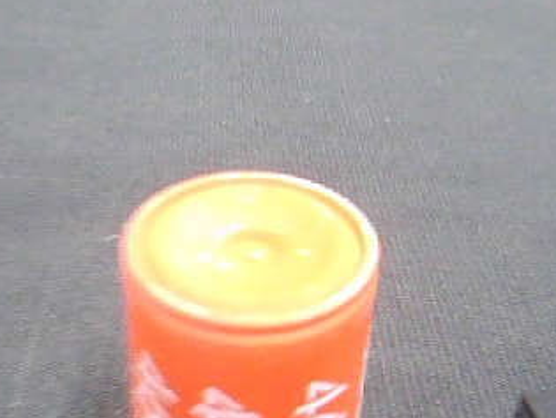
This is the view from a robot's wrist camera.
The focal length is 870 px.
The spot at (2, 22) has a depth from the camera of 16.2 inches.
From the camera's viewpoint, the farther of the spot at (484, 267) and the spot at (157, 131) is the spot at (157, 131).
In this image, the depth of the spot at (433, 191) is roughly 12.8 inches.
